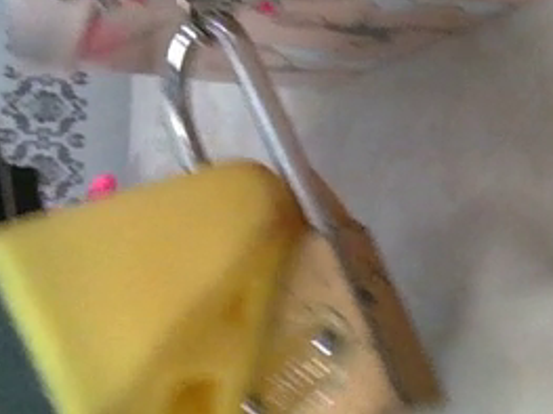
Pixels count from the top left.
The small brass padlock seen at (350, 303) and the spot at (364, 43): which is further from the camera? the spot at (364, 43)
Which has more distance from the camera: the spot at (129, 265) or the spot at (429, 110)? the spot at (429, 110)
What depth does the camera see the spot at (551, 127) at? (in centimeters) approximately 13.4 centimetres
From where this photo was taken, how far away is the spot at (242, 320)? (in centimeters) approximately 10.9 centimetres
